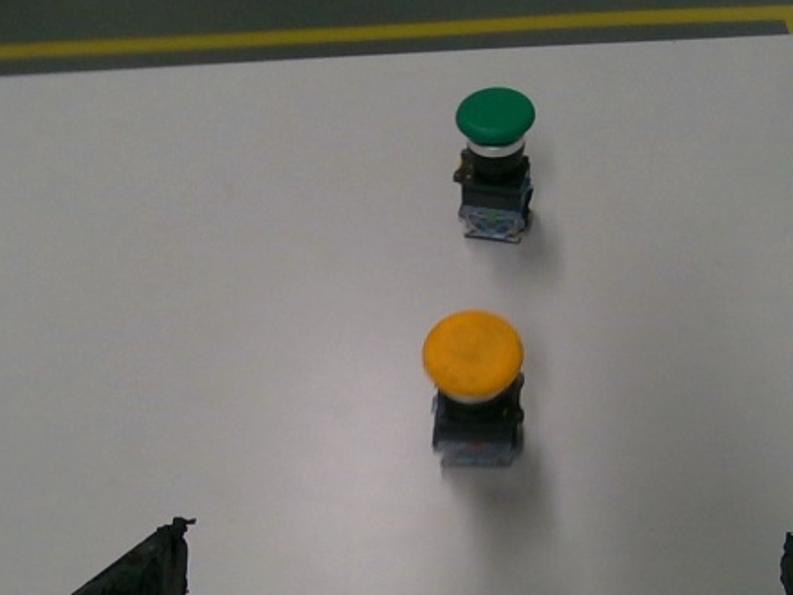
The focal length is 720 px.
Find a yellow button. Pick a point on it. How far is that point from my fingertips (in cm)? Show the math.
Where the fingertips would meet: pixel (474, 550), depth ≈ 10.0 cm
Yellow button: pixel (474, 352), depth ≈ 26.6 cm
Ahead = object depth − fingertip depth = 26.6 − 10.0 = 16.6 cm
Right of the fingertips ≈ 1.3 cm
Down from the fingertips ≈ -3.6 cm
Distance = √(ahead² + right² + down²) = √(16.6² + 1.3² + (-3.6)²) = 17.0 cm
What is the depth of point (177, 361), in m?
0.37
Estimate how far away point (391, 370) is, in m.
0.36
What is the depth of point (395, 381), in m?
0.35
